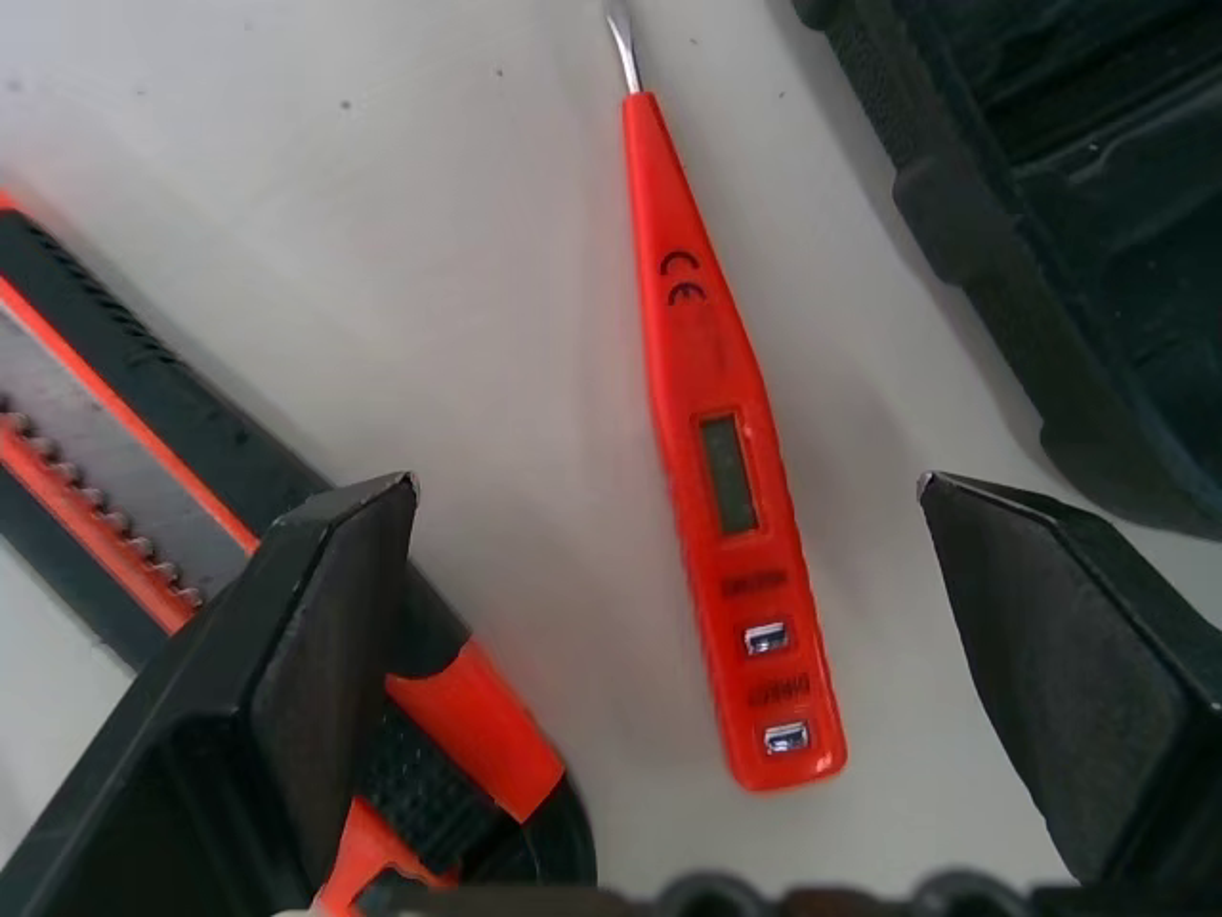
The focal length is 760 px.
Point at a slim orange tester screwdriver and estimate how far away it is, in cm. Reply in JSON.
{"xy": [724, 447], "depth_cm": 11.0}
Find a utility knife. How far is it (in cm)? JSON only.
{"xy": [180, 526], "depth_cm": 10.6}
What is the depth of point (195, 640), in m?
0.064
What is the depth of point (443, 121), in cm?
11.9
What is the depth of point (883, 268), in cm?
12.1
